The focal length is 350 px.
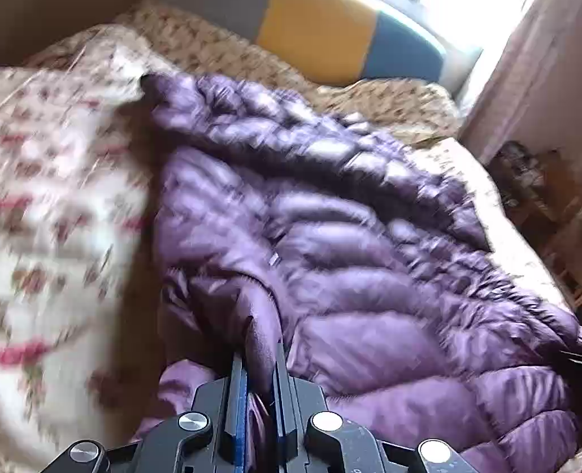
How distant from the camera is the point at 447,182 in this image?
0.532 m

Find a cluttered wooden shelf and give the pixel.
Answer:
(558, 208)

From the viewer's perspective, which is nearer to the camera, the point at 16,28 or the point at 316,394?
the point at 316,394

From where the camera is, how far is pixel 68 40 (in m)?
0.597

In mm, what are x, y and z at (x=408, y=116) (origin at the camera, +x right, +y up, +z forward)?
(447, 457, 1221)

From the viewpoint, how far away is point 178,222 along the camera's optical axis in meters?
0.199

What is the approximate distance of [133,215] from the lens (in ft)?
0.785

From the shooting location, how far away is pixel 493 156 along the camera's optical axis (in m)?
1.617

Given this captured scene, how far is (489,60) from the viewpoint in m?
1.304

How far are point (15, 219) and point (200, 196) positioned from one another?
5.40 inches

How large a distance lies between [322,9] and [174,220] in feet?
3.567

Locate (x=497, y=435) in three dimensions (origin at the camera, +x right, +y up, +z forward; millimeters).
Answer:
(150, -133, 185)

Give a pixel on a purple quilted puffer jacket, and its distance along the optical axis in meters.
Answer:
(360, 253), 0.291 meters

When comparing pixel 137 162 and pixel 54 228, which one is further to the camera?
pixel 137 162

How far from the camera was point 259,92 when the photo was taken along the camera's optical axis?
17.43 inches

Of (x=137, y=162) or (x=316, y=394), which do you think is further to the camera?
(x=137, y=162)

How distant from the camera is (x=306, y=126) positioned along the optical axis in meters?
0.420

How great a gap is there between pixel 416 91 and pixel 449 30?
0.583 m

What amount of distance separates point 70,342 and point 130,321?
1.46 inches
